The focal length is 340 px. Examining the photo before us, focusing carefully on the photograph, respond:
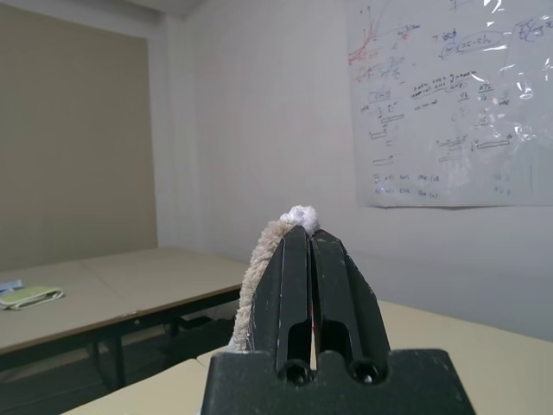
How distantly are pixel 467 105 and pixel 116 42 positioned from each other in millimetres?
2106

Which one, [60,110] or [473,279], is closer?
[473,279]

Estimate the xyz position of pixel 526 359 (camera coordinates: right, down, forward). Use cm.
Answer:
(53.5, 31.6, 70.4)

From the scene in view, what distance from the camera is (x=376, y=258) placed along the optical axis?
137.8cm

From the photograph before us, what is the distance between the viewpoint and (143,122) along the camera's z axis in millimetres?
2283

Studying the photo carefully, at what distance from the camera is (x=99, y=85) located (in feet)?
6.886

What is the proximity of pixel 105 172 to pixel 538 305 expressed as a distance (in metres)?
2.209

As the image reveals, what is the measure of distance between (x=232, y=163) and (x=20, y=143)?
45.92 inches

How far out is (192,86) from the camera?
2.416m

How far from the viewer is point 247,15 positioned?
193.2 centimetres

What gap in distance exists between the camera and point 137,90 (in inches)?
89.03

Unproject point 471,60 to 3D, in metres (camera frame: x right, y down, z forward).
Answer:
(0.651, -0.487, 1.093)

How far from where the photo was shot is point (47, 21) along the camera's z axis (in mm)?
1921

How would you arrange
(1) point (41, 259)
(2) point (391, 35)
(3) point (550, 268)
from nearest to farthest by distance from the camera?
(3) point (550, 268) < (2) point (391, 35) < (1) point (41, 259)

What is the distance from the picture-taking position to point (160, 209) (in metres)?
2.350

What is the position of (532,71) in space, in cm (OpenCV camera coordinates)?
(75.7, -40.0, 97.1)

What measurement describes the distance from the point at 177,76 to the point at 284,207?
132.3cm

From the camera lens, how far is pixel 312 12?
157.7 cm

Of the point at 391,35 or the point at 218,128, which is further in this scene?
the point at 218,128

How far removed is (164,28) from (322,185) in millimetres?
1746

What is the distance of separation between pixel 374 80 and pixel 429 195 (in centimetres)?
51.7

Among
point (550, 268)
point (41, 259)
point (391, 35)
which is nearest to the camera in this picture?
point (550, 268)

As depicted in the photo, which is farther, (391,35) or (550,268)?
(391,35)
